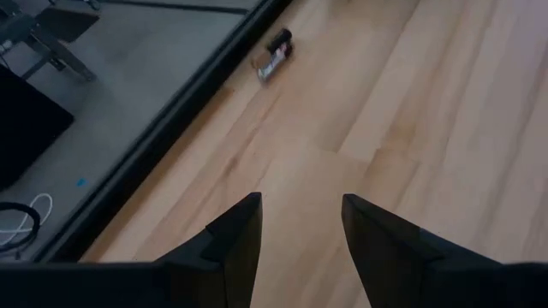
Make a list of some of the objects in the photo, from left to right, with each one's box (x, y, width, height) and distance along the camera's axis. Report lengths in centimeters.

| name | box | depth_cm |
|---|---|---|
| black cable | [0, 202, 40, 51] | 134.0 |
| black box | [0, 65, 74, 126] | 167.1 |
| gray metal stand | [0, 0, 95, 80] | 187.9 |
| small black cylindrical object | [266, 28, 26, 27] | 25.0 |

